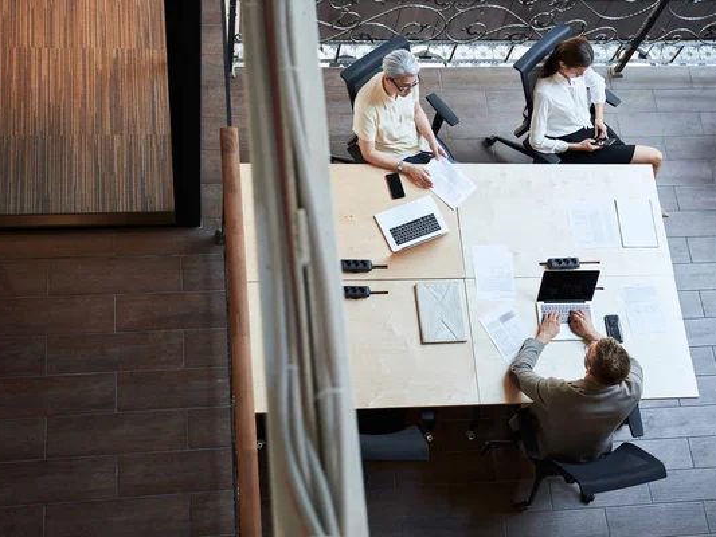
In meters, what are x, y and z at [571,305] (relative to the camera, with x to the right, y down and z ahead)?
(1.00, 0.17, 3.89)

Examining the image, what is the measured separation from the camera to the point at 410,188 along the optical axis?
4088 mm

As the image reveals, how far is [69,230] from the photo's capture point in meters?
4.50

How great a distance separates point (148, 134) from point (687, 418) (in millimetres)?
3227

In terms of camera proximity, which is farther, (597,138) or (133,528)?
(597,138)

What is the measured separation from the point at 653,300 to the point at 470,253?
0.91 metres

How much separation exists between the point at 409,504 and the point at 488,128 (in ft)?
7.82

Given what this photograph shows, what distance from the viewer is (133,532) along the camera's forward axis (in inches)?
156

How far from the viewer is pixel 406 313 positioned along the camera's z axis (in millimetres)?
3785

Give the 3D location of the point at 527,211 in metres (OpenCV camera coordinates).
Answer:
(0.83, -0.28, 4.11)

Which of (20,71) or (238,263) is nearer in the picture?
(238,263)

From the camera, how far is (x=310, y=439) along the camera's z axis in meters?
0.85

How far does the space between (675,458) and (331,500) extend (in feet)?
13.5

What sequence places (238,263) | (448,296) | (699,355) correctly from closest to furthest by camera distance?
(238,263) < (448,296) < (699,355)

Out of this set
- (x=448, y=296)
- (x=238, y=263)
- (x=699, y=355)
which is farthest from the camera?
(x=699, y=355)

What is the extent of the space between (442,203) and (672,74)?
2519 millimetres

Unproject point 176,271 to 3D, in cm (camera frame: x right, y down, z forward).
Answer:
(-97, 2, 447)

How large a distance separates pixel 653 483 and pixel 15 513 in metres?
3.21

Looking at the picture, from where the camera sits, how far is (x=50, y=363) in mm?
4221

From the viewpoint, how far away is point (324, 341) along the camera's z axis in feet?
2.83

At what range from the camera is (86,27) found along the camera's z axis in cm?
400

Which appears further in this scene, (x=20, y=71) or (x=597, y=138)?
(x=597, y=138)

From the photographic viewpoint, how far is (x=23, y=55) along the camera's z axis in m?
3.89
